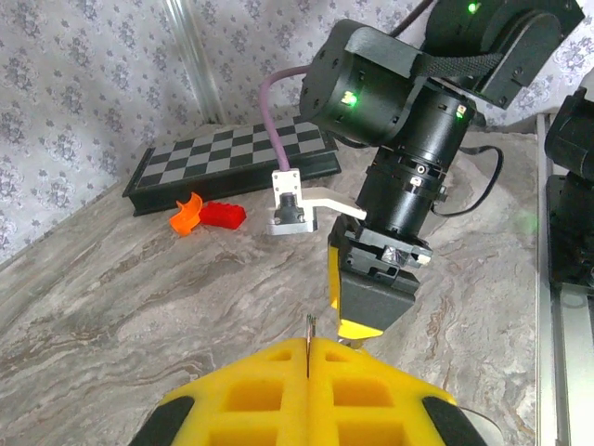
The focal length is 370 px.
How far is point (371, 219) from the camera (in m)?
0.27
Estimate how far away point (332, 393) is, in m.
0.07
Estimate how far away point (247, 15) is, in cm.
76.5
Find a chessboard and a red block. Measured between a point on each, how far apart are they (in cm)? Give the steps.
Chessboard: at (221, 164), depth ≈ 60.6 cm
Red block: at (227, 216), depth ≈ 52.8 cm
Gap across the image ≈ 9.1 cm
Depth gap = 60.6 − 52.8 = 7.8 cm
Total distance = √(gap across the image² + depth gap²) = √(9.1² + 7.8²) = 12.0 cm
